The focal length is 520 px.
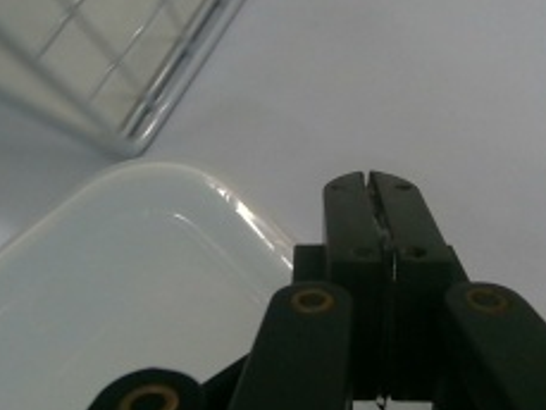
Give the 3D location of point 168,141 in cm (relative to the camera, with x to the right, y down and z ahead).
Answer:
(-3.9, -2.4, 19.8)

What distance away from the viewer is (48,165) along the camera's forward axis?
0.672 ft

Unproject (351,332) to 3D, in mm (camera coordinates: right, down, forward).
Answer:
(10, 16, 66)

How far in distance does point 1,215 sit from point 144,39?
8.5 cm

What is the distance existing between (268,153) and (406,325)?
12.0 centimetres

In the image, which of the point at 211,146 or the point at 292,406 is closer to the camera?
the point at 292,406

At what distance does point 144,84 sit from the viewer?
190 millimetres

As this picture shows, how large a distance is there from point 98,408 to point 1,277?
16.0cm

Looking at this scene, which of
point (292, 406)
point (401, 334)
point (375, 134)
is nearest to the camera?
point (292, 406)

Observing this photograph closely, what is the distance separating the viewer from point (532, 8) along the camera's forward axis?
185mm

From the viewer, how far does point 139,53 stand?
0.19 m

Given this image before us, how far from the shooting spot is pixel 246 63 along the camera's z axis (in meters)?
0.20

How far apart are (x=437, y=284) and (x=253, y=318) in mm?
107

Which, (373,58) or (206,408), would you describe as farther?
(373,58)

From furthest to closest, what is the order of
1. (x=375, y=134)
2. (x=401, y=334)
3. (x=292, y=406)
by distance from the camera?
(x=375, y=134), (x=401, y=334), (x=292, y=406)

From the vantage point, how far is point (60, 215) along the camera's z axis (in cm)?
19.9

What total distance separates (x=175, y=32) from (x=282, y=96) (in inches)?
1.80

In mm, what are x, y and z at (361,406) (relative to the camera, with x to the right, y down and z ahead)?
(28, 63, 163)

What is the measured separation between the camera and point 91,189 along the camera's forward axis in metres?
0.20

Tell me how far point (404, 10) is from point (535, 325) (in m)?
0.16

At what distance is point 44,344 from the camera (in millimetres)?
187

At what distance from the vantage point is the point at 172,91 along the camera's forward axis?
0.20m

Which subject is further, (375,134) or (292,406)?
(375,134)
